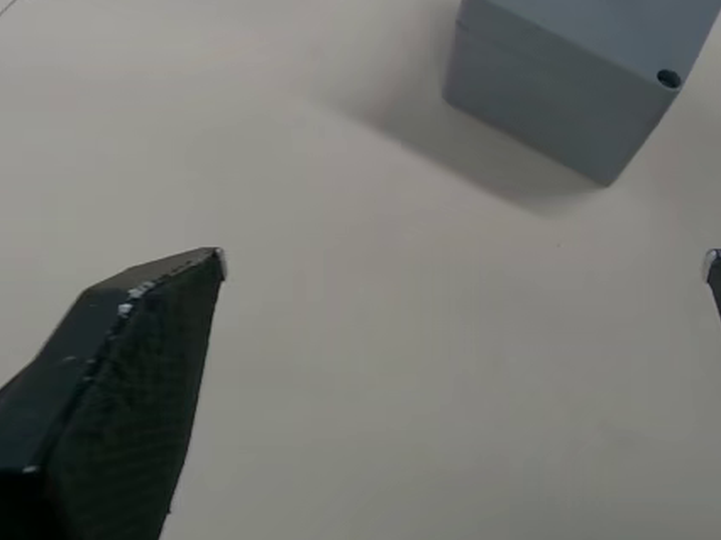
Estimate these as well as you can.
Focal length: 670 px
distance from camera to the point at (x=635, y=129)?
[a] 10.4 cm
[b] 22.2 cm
b
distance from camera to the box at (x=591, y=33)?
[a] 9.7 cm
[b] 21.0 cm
b
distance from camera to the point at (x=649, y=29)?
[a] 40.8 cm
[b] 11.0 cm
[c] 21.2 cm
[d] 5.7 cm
c
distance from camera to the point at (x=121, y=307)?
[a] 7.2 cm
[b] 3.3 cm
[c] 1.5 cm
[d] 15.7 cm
a
